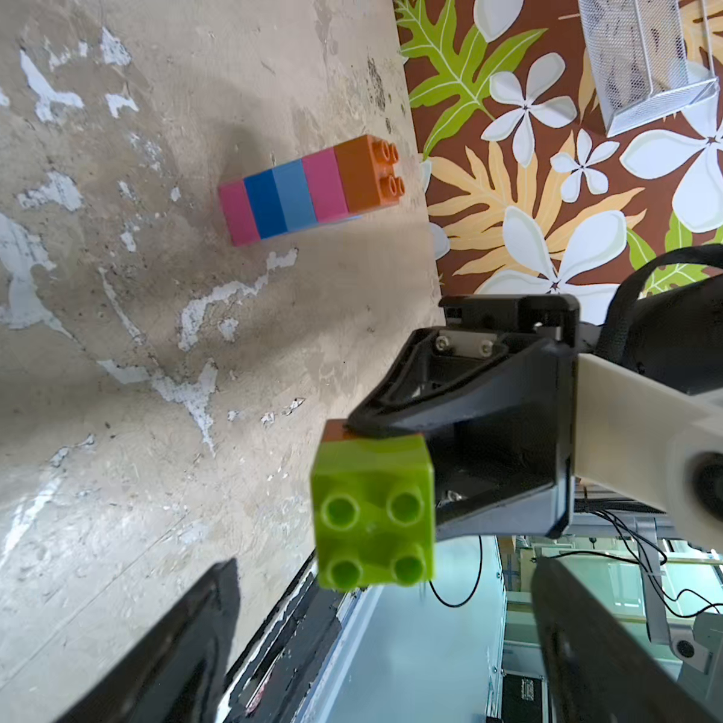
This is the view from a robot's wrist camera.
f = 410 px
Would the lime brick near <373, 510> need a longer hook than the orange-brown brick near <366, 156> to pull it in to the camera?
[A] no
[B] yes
A
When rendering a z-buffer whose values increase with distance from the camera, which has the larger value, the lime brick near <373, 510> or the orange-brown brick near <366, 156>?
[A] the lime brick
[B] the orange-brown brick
B
